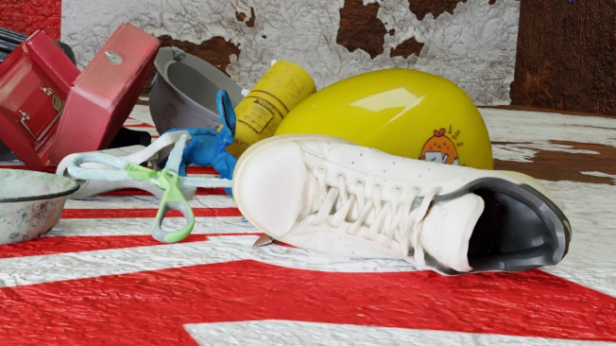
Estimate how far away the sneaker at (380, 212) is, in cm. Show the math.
Edges: (233, 176), (569, 242)
Actual size across the line of sight ≈ 23.9 cm
Apparent size = sqrt((569 - 233)^2 + (242 - 176)^2) = 342 px
Focal length ≈ 870 px
Distance from the camera = focal length * actual size / apparent size = 870 * 23.9 / 342 = 60.8 cm
